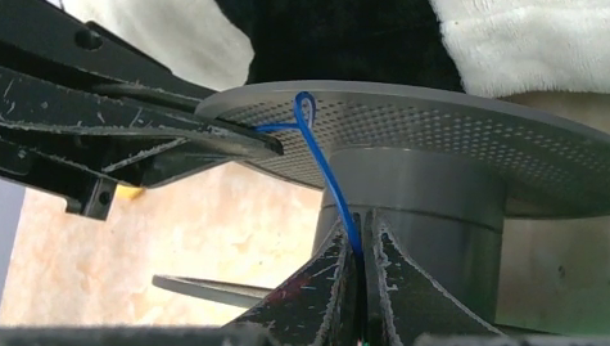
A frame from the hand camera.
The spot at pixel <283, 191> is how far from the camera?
Estimated at 456 millimeters.

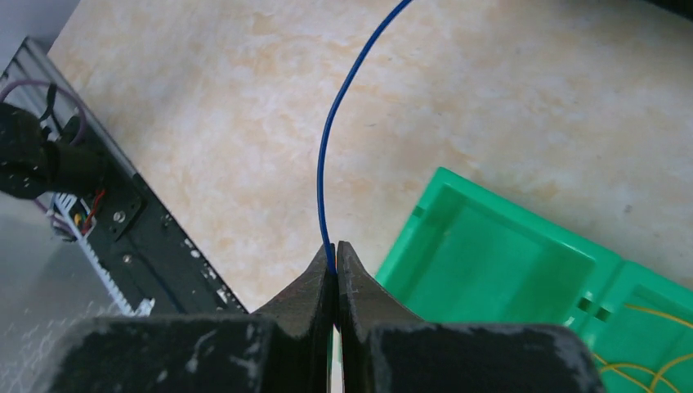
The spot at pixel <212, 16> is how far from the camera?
Estimated at 441 millimeters.

